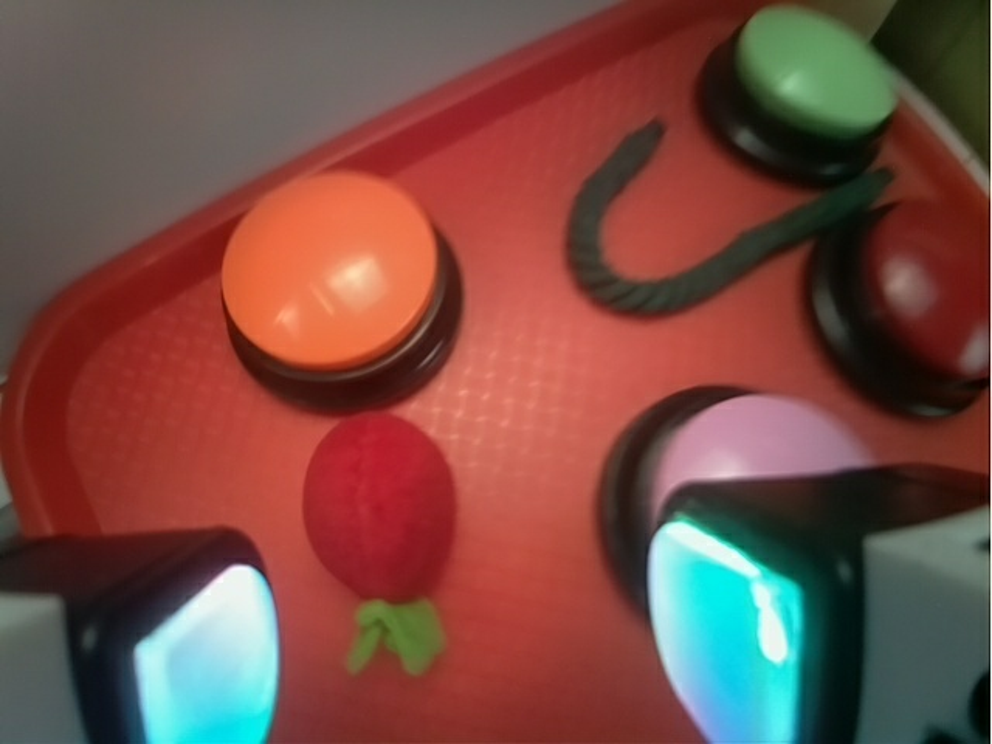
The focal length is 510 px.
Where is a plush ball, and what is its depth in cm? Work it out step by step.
Pixel: (380, 506)
Edge pixels: (378, 413), (378, 599)
Apparent span = 599 − 413 = 186 px
Physical span ≈ 5.1 cm
Depth = focal length × physical span / apparent span = 510 × 5.1 / 186 = 14.0 cm
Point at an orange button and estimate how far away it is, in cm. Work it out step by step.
Pixel: (329, 289)
Edge pixels: (222, 272), (439, 272)
Apparent span = 439 − 222 = 217 px
Physical span ≈ 6.9 cm
Depth = focal length × physical span / apparent span = 510 × 6.9 / 217 = 16.2 cm
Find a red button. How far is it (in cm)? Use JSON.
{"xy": [918, 296], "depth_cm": 16.5}
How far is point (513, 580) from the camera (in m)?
0.166
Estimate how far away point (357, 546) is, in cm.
13.2
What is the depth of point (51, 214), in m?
0.163
